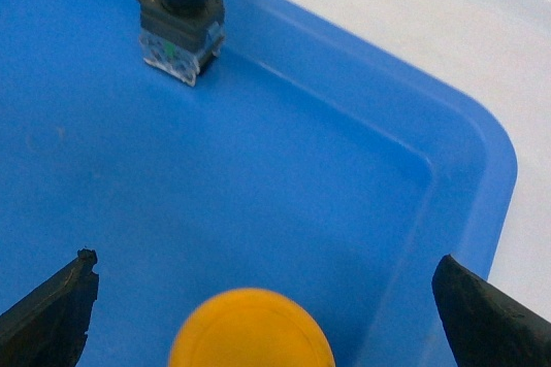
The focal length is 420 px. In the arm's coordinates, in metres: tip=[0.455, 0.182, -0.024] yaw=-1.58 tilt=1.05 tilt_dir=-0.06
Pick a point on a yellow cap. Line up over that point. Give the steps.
Yellow cap: at (252, 355)
Spot straight below the gripper: (229, 326)
Gap right in the image ≈ -0.003 m
Gap up in the image ≈ -0.019 m
Image right, in the arm's axes = (cos(yaw), sin(yaw)) = (cos(-1.58), sin(-1.58)) = (-0.009, -1.000)
Image up, in the arm's axes = (-sin(yaw), cos(yaw)) = (1.000, -0.009)
Move = gap right × image right + gap up × image up = -0.003 × (-0.009, -1.000) + (-0.019) × (1.000, -0.009) = (-0.019, 0.003) m
Target = tip + move = (0.455, 0.182) + (-0.019, 0.003) = (0.436, 0.185) m
Distance to move = √((-0.019)² + 0.003²) = 0.019 m
Lined up to begin with (within 0.02 m)? 0.019 < 0.02, so yes
